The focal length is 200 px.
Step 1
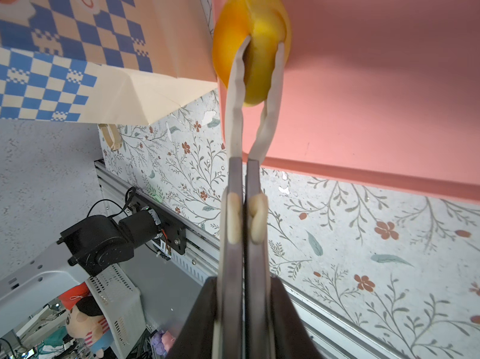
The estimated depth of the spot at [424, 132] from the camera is 14.4 centimeters.
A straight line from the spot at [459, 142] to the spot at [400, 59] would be 6.8 centimeters long.
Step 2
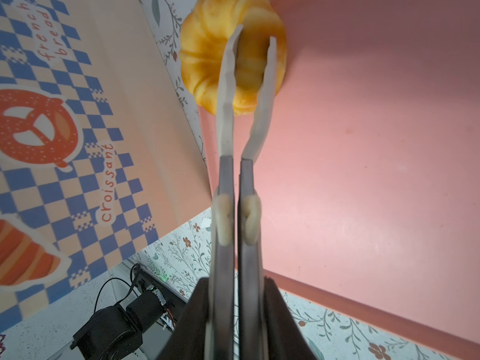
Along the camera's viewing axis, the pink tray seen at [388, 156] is 15.3 centimeters out.
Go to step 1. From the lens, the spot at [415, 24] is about 13.0 centimeters away.
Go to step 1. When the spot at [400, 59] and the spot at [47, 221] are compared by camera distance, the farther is the spot at [47, 221].
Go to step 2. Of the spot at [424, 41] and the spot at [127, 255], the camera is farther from the spot at [127, 255].
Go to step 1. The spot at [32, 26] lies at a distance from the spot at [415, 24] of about 22.9 centimeters.
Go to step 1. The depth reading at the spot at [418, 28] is 13.0 centimeters.
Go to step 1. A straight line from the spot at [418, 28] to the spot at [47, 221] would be 79.9 centimeters long.
